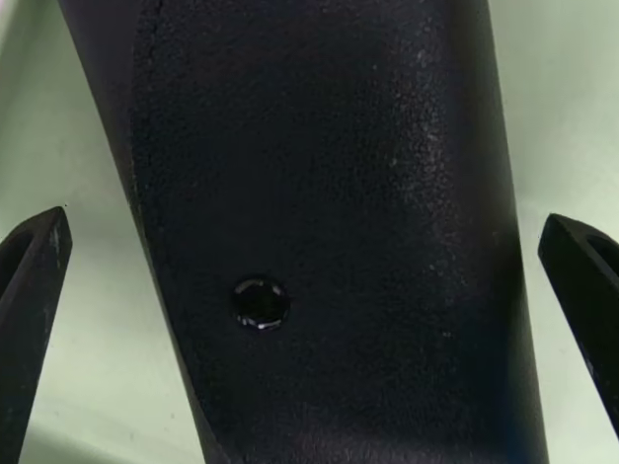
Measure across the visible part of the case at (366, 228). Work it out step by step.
True span ≈ 6.4 cm
Opposite edges: (148, 258), (515, 208)
Apparent span = √((515 − 148)² + (258 − 208)²) = 370 px
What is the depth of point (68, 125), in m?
0.140
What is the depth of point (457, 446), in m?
0.114
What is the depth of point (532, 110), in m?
0.137
